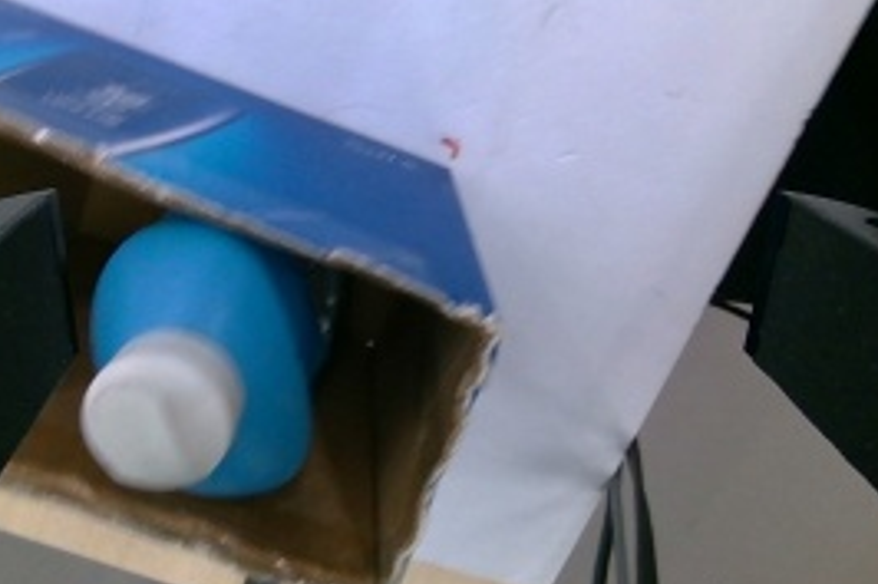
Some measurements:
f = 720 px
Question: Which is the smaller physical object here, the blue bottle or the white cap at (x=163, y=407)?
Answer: the white cap

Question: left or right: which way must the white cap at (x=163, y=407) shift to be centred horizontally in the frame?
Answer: right

